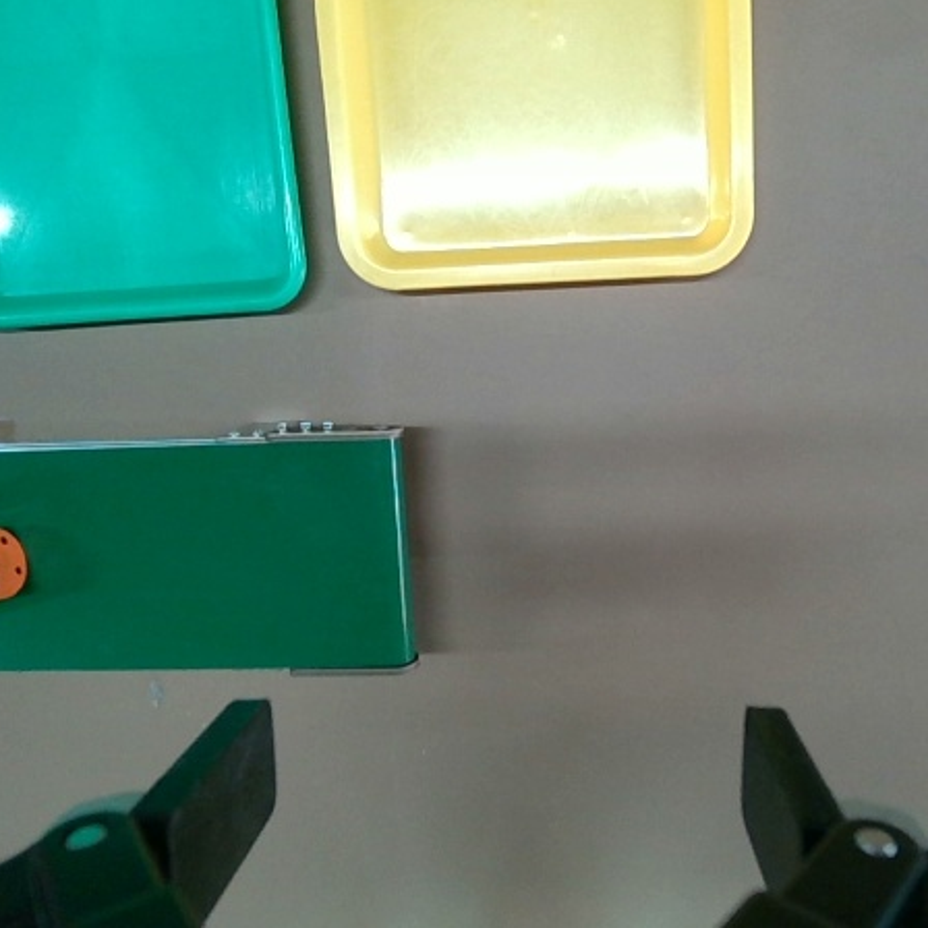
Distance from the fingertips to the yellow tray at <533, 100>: 44.8 cm.
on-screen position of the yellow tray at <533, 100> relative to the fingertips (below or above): Above.
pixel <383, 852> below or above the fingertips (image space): Below.
